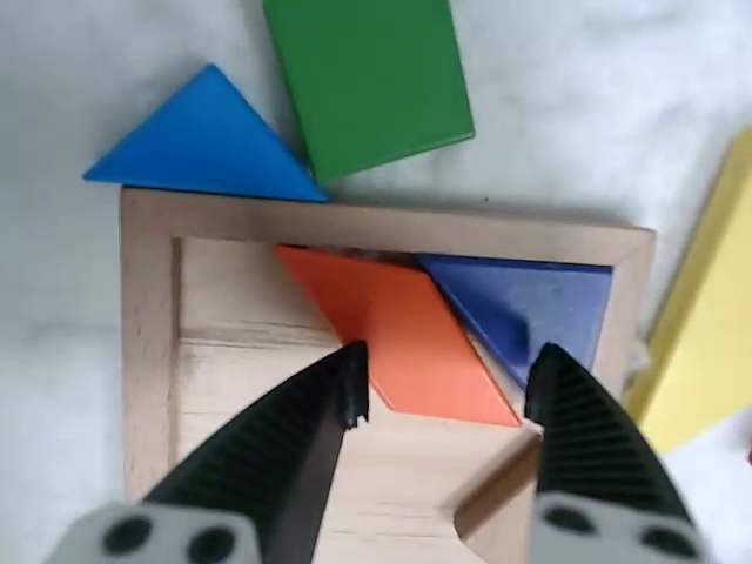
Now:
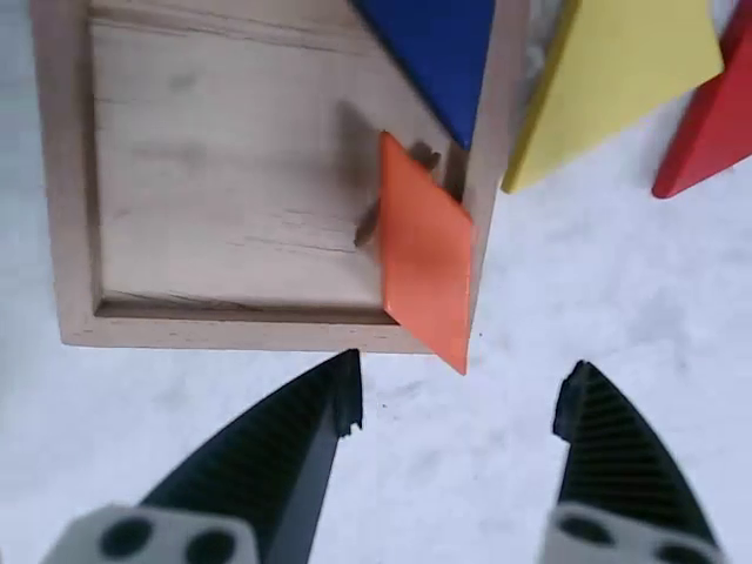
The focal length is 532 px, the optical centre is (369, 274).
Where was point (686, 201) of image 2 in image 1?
out of view
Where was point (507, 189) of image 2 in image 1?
hidden
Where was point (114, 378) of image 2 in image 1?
out of view
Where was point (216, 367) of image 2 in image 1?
out of view
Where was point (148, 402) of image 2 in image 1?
out of view
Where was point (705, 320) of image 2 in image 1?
out of view
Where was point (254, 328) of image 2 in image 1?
out of view
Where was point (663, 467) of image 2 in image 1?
on the gripper
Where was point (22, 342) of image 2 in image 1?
out of view
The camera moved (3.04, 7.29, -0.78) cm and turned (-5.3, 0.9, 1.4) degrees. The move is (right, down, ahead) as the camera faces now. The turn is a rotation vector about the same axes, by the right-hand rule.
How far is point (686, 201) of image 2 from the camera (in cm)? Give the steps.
Match in image 1: out of view, so can't triangulate
Depth ≈ 19.0 cm
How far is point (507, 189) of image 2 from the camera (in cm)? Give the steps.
Match in image 1: hidden, so can't triangulate
Depth ≈ 17.2 cm
